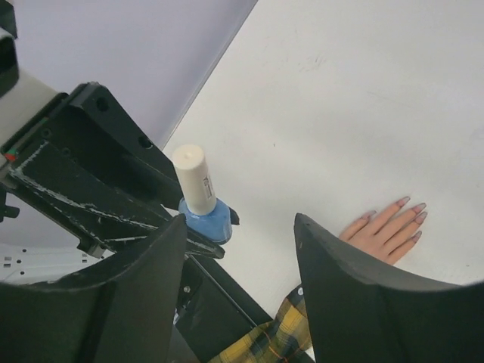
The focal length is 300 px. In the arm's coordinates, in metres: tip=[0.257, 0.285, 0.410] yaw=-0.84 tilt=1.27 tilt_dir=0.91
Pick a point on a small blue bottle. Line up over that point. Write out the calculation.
Small blue bottle: pixel (207, 213)
Where the gripper would land: (362, 266)
Gap right in the picture ~ -0.024 m
Gap up in the picture ~ 0.008 m
Picture right, in the arm's axes = (cos(yaw), sin(yaw)) = (cos(-0.84), sin(-0.84)) = (0.667, -0.745)
Picture up, in the arm's axes = (-sin(yaw), cos(yaw)) = (0.745, 0.667)
Move = gap right * picture right + gap up * picture up = -0.024 * (0.667, -0.745) + 0.008 * (0.745, 0.667) = (-0.010, 0.023) m
Goal = tip + move = (0.257, 0.285) + (-0.010, 0.023) = (0.247, 0.308) m
Length of the move = sqrt((-0.010)**2 + 0.023**2) = 0.025 m
Lined up already (within 0.02 m)? 0.025 >= 0.02, so no
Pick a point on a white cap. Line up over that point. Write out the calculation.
White cap: pixel (189, 160)
Where the gripper would land: (362, 266)
Gap right in the picture ~ -0.006 m
Gap up in the picture ~ 0.022 m
Picture right, in the arm's axes = (cos(yaw), sin(yaw)) = (cos(-0.84), sin(-0.84)) = (0.667, -0.745)
Picture up, in the arm's axes = (-sin(yaw), cos(yaw)) = (0.745, 0.667)
Move = gap right * picture right + gap up * picture up = -0.006 * (0.667, -0.745) + 0.022 * (0.745, 0.667) = (0.012, 0.019) m
Goal = tip + move = (0.257, 0.285) + (0.012, 0.019) = (0.269, 0.304) m
Length of the move = sqrt(0.012**2 + 0.019**2) = 0.022 m
Lined up already (within 0.02 m)? 0.022 >= 0.02, so no
